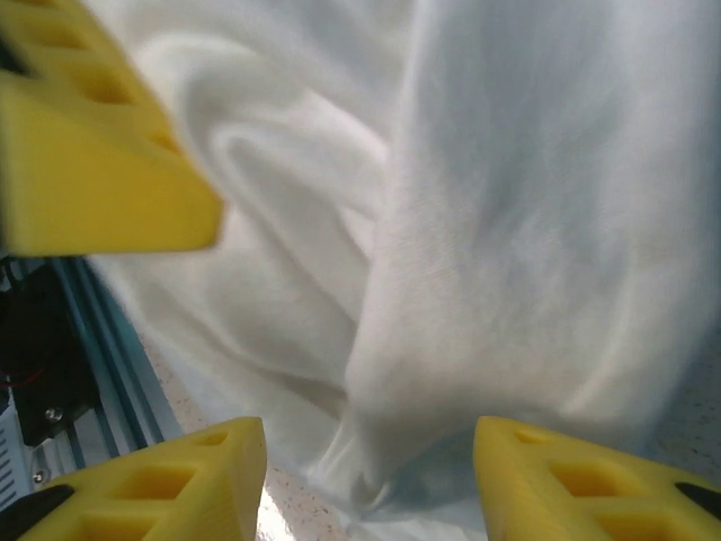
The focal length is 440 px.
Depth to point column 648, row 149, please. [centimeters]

approximately 7.1 centimeters

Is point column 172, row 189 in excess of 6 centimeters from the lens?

yes

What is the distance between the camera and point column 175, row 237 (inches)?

approximately 3.4 inches

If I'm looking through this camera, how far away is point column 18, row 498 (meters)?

approximately 0.365 meters

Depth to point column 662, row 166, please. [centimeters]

approximately 7.0 centimeters

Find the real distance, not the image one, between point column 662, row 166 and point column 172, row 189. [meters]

approximately 0.084 meters

